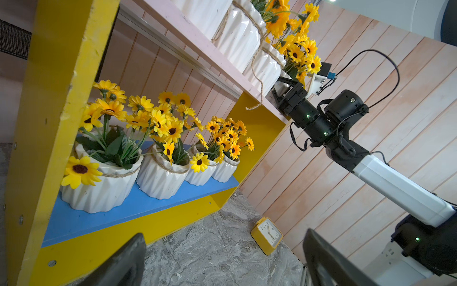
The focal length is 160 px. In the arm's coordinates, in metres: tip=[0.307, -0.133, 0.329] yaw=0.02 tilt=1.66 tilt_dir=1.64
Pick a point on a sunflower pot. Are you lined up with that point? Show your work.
Sunflower pot: at (91, 199)
Where the gripper would land if lowered straight down: below the image
Error right in the image ≈ -0.123 m
Error up in the image ≈ 0.107 m
Image right, in the arm's axes = (cos(yaw), sin(yaw)) = (cos(0.02), sin(0.02)) = (1.000, 0.020)
Image up, in the arm's axes = (-sin(yaw), cos(yaw)) = (-0.020, 1.000)
Move = error right × image right + error up × image up = -0.123 × (1.000, 0.020) + 0.107 × (-0.020, 1.000) = (-0.125, 0.105) m
Goal = tip + move = (0.307, -0.133) + (-0.125, 0.105) = (0.182, -0.028) m
Distance to move = √((-0.125)² + 0.105²) = 0.163 m
Lined up (within 0.02 m)? 0.163 ≥ 0.02, so no
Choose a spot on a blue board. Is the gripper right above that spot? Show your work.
Blue board: at (72, 223)
Where the gripper would land if lowered straight down: below the image
Error right in the image ≈ -0.126 m
Error up in the image ≈ 0.089 m
Image right, in the arm's axes = (cos(yaw), sin(yaw)) = (cos(0.02), sin(0.02)) = (1.000, 0.020)
Image up, in the arm's axes = (-sin(yaw), cos(yaw)) = (-0.020, 1.000)
Move = error right × image right + error up × image up = -0.126 × (1.000, 0.020) + 0.089 × (-0.020, 1.000) = (-0.128, 0.086) m
Goal = tip + move = (0.307, -0.133) + (-0.128, 0.086) = (0.179, -0.047) m
Distance to move = √((-0.128)² + 0.086²) = 0.154 m
Lined up (within 0.02 m)? 0.154 ≥ 0.02, so no
